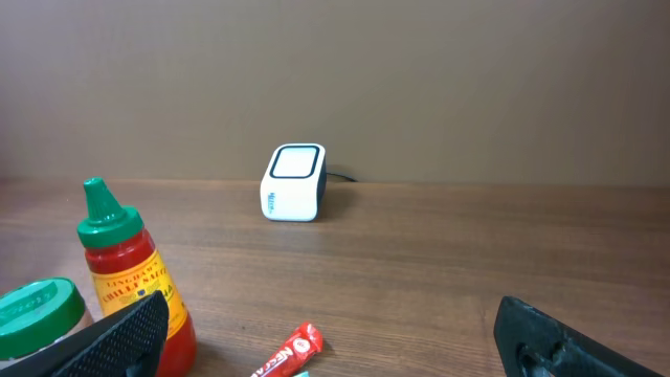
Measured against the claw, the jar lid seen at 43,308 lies left.
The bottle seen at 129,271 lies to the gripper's left.
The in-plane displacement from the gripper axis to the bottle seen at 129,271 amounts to 146 mm left and 84 mm down.
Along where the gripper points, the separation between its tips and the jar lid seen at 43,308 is 126 mm.
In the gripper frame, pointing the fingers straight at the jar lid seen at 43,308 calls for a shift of 226 mm left and 124 mm down.
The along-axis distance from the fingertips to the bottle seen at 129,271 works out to 122 mm.
